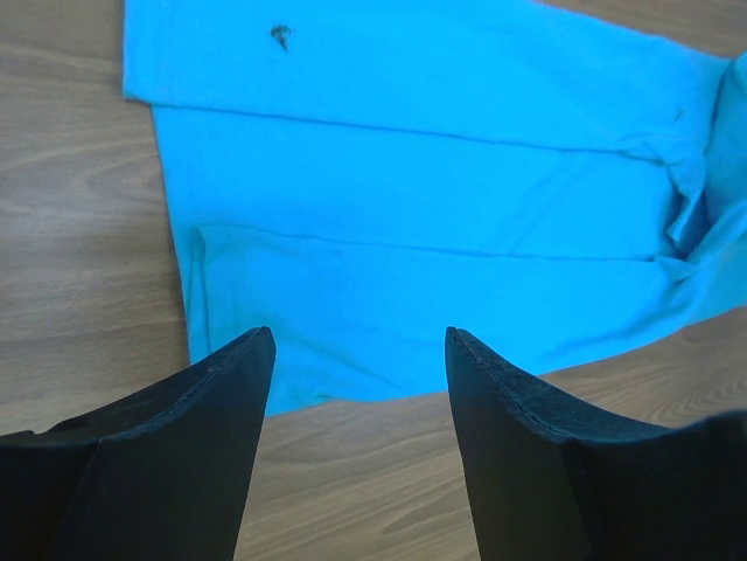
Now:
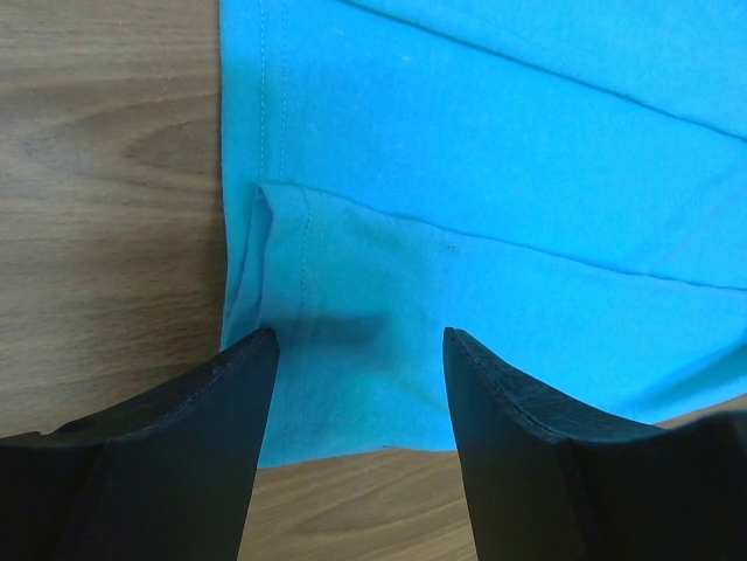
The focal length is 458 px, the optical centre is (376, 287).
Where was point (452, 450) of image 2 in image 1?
[380, 398]
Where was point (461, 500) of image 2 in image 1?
[398, 440]
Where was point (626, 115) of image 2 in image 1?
[455, 145]
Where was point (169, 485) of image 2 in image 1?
on the gripper
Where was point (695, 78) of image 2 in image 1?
[500, 116]
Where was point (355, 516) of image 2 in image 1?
[312, 452]
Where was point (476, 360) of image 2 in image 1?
on the gripper
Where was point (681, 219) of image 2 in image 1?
[523, 209]
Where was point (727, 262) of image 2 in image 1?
[577, 237]
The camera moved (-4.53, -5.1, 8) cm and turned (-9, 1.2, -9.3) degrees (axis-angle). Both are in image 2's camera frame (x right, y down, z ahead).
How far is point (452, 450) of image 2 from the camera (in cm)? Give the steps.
In image 1: (380, 398)
Lens distortion: small
Corrected for the turn = (380, 398) rotated by (9, -1.2, 9.3) degrees = (359, 323)
Disparity in y = 323 - 450 = -127 px
Pixels from centre = 323 - 287 = 36 px
Depth = (focal length * move down - pixels from centre * move ahead) / disparity = (458 * (-5.1) - 36 * 8) / (-127) = (-2335.8 - 288) / (-127) = -2623.8 / (-127) = 20.7 cm
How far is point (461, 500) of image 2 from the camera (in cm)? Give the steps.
In image 1: (398, 440)
Lens distortion: small
Corrected for the turn = (398, 440) rotated by (9, -1.2, 9.3) degrees = (369, 364)
Disparity in y = 364 - 500 = -136 px
Pixels from centre = 364 - 287 = 77 px
Depth = (focal length * move down - pixels from centre * move ahead) / disparity = (458 * (-5.1) - 77 * 8) / (-136) = (-2335.8 - 616) / (-136) = -2951.8 / (-136) = 21.7 cm
